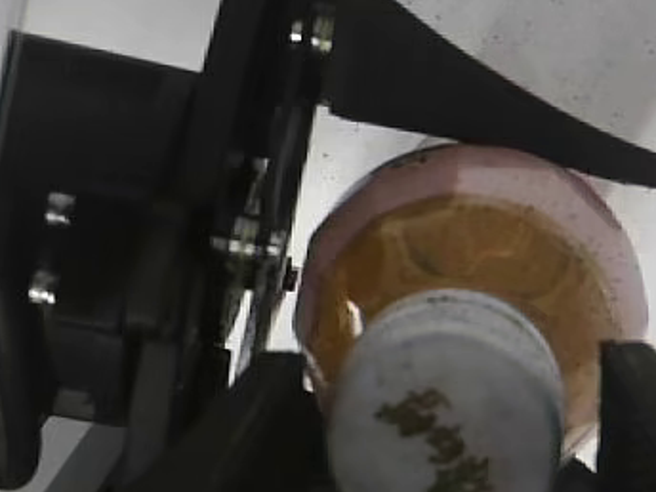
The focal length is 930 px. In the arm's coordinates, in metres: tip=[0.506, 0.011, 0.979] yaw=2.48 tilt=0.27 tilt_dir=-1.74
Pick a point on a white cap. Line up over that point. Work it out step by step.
White cap: at (447, 401)
Where the gripper would land: (453, 420)
Error right in the picture ≈ 0.001 m
Error up in the picture ≈ 0.010 m
Picture right, in the arm's axes = (cos(yaw), sin(yaw)) = (cos(2.48), sin(2.48)) = (-0.789, 0.614)
Picture up, in the arm's axes = (-sin(yaw), cos(yaw)) = (-0.614, -0.789)
Move = error right · picture right + error up · picture up = 0.001 · (-0.789, 0.614) + 0.010 · (-0.614, -0.789) = (-0.007, -0.007) m
Target = tip + move = (0.506, 0.011) + (-0.007, -0.007) = (0.499, 0.004) m
Length of the move = √((-0.007)² + (-0.007)²) = 0.010 m
Lined up before moving (within 0.02 m)? 0.010 < 0.02, so yes
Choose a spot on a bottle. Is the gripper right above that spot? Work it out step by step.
Bottle: at (405, 273)
Where the gripper would land: (453, 420)
Error right in the picture ≈ -0.009 m
Error up in the picture ≈ 0.015 m
Picture right, in the arm's axes = (cos(yaw), sin(yaw)) = (cos(2.48), sin(2.48)) = (-0.789, 0.614)
Picture up, in the arm's axes = (-sin(yaw), cos(yaw)) = (-0.614, -0.789)
Move = error right · picture right + error up · picture up = -0.009 · (-0.789, 0.614) + 0.015 · (-0.614, -0.789) = (-0.002, -0.017) m
Target = tip + move = (0.506, 0.011) + (-0.002, -0.017) = (0.504, -0.006) m
Length of the move = √((-0.002)² + (-0.017)²) = 0.017 m
Lined up (within 0.02 m)? 0.017 < 0.02, so yes
